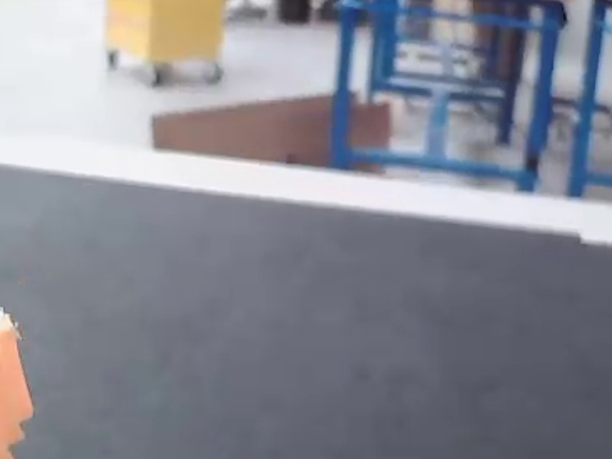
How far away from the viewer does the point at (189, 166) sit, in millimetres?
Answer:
1127 mm
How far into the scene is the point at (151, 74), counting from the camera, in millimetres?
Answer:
5086 mm
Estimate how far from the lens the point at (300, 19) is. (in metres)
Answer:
7.183 m
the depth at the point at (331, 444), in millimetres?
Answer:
571 mm
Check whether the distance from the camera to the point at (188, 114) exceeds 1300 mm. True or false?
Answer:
true
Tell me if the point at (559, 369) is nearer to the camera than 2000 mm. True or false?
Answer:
true
